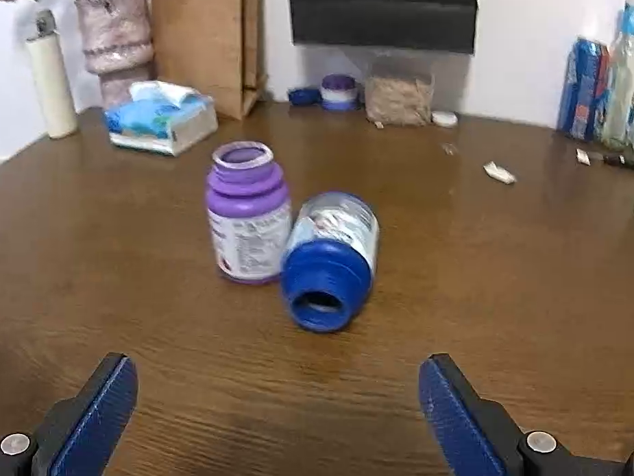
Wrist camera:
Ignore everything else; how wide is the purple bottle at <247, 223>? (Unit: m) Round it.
0.06 metres

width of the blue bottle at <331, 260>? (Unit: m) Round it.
0.06 metres

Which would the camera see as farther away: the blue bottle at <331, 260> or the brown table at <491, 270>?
the brown table

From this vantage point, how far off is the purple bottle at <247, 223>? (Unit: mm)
297 millimetres

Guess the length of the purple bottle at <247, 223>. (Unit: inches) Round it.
4 inches

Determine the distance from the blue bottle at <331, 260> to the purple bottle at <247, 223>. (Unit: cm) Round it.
7 centimetres

